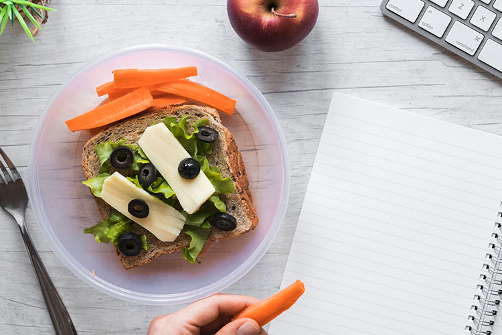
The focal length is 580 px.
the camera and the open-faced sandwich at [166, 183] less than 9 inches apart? No.
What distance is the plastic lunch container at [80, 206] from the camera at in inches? 17.4 inches.
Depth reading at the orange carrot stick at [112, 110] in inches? 16.6 inches.
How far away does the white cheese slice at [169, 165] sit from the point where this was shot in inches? 16.0 inches.
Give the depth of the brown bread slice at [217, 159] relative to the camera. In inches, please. 16.8 inches.
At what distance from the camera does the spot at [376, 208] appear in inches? 17.5 inches.
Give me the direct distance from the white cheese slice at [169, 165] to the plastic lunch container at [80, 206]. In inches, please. 3.5 inches.
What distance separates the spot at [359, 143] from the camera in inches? 17.4 inches.
